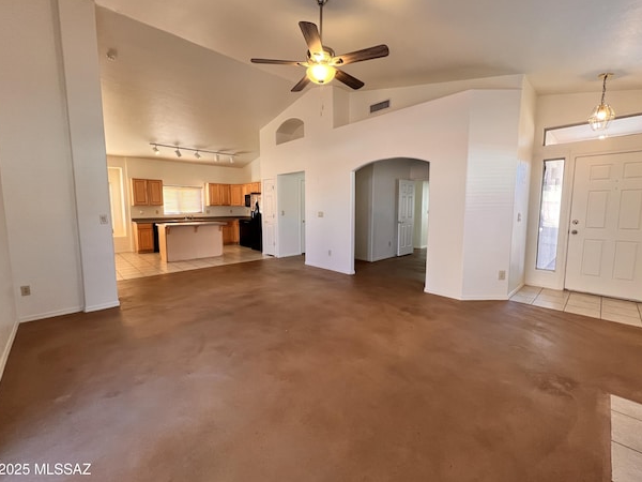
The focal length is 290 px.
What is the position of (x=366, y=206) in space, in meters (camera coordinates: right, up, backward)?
(1.06, 0.81, -6.60)

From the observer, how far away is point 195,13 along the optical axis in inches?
130

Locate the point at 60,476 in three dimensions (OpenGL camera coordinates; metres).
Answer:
(-1.30, -1.17, -1.50)

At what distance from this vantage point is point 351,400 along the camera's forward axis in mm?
2040

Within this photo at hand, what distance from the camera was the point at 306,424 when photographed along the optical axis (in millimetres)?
1822

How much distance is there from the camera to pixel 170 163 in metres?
8.97

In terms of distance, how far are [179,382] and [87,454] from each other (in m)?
0.66

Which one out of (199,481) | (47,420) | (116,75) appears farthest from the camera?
(116,75)

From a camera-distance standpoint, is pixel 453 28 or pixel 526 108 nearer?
pixel 453 28

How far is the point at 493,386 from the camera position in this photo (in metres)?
2.17

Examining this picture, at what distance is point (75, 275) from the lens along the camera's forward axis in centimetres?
368

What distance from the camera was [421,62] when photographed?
12.8ft

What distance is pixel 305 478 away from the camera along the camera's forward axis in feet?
4.81

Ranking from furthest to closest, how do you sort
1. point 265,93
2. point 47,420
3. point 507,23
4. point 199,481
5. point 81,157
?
point 265,93, point 81,157, point 507,23, point 47,420, point 199,481

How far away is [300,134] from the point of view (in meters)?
7.43

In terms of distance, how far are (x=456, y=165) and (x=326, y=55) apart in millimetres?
2350

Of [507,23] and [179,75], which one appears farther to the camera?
[179,75]

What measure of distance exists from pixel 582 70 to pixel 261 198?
21.9 ft

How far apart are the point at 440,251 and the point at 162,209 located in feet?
26.9

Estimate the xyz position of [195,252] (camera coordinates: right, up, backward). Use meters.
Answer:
(-3.12, -0.27, -7.26)

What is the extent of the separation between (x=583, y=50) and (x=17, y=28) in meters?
6.05

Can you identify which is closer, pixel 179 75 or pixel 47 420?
pixel 47 420

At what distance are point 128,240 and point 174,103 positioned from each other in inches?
188
